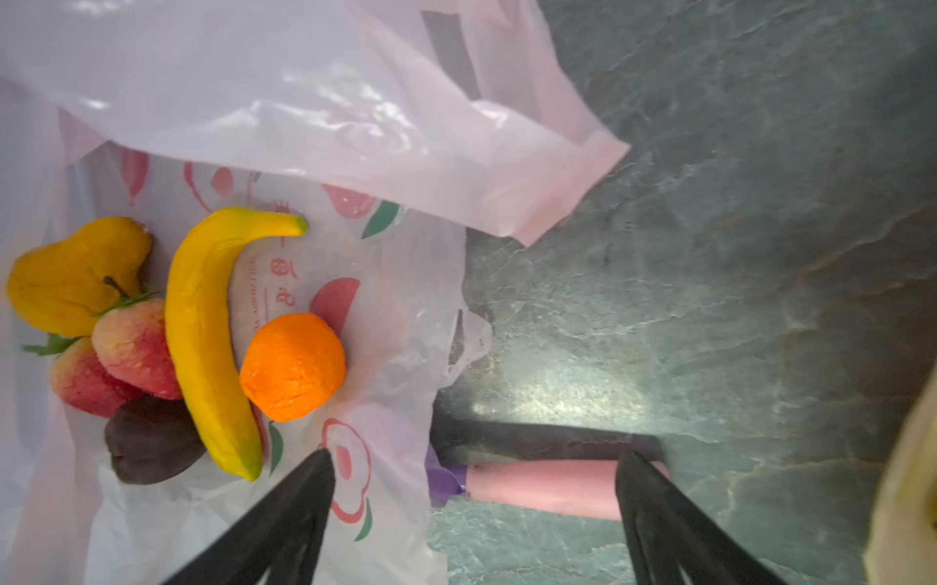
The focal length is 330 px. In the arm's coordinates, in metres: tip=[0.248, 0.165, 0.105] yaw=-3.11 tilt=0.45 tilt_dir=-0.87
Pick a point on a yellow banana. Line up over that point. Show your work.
Yellow banana: at (203, 344)
Where the gripper would land: (520, 361)
Offset right in the image ~ -0.216 m
Offset up in the image ~ -0.005 m (as if seen from straight overhead; perspective puts the point's pixel above the landing spot)
Image right, in the arm's axes = (cos(yaw), sin(yaw)) = (cos(-3.11), sin(-3.11)) = (-1.000, -0.032)
Image up, in the arm's axes = (-sin(yaw), cos(yaw)) = (0.032, -1.000)
Move = offset right * image right + offset up * image up = -0.216 * (-1.000, -0.032) + (-0.005) * (0.032, -1.000) = (0.216, 0.012) m
Target = tip + move = (0.248, 0.165) + (0.216, 0.012) = (0.464, 0.177) m
Distance to move = sqrt(0.216**2 + 0.012**2) = 0.216 m
Already lined up (within 0.02 m)? 0.216 >= 0.02, so no
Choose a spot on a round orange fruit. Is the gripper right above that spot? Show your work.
Round orange fruit: at (293, 367)
Where the gripper would land: (520, 361)
Offset right in the image ~ -0.131 m
Offset up in the image ~ -0.008 m
Image right, in the arm's axes = (cos(yaw), sin(yaw)) = (cos(-3.11), sin(-3.11)) = (-1.000, -0.032)
Image up, in the arm's axes = (-sin(yaw), cos(yaw)) = (0.032, -1.000)
Move = offset right * image right + offset up * image up = -0.131 * (-1.000, -0.032) + (-0.008) * (0.032, -1.000) = (0.131, 0.012) m
Target = tip + move = (0.248, 0.165) + (0.131, 0.012) = (0.379, 0.177) m
Distance to move = sqrt(0.131**2 + 0.012**2) = 0.132 m
Lined up (within 0.02 m)? 0.132 >= 0.02, so no
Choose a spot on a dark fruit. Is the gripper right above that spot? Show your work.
Dark fruit: at (147, 440)
Where the gripper would land: (520, 361)
Offset right in the image ~ -0.249 m
Offset up in the image ~ -0.066 m
Image right, in the arm's axes = (cos(yaw), sin(yaw)) = (cos(-3.11), sin(-3.11)) = (-1.000, -0.032)
Image up, in the arm's axes = (-sin(yaw), cos(yaw)) = (0.032, -1.000)
Move = offset right * image right + offset up * image up = -0.249 * (-1.000, -0.032) + (-0.066) * (0.032, -1.000) = (0.247, 0.074) m
Target = tip + move = (0.248, 0.165) + (0.247, 0.074) = (0.495, 0.239) m
Distance to move = sqrt(0.247**2 + 0.074**2) = 0.258 m
Lined up (within 0.02 m)? 0.258 >= 0.02, so no
